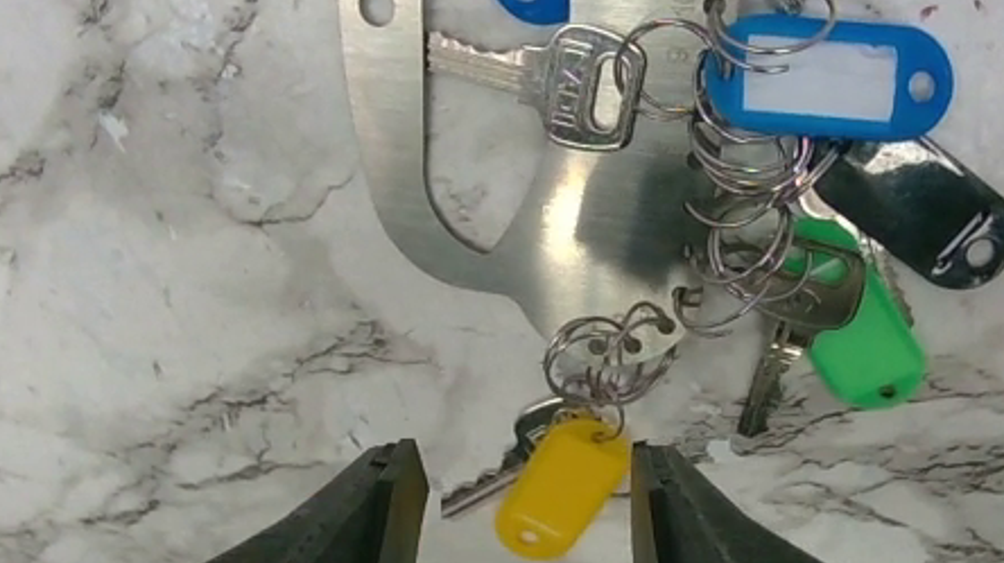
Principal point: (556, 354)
Q: What would the coordinates of the blue-headed key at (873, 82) be in the camera's reference frame (x right, y down, z forward), in metres?
A: (0.062, -0.053, 0.173)
Q: What is the camera-relative position of the yellow tag, in metres, with the axes x right, y down, z forward?
A: (0.005, 0.028, 0.223)
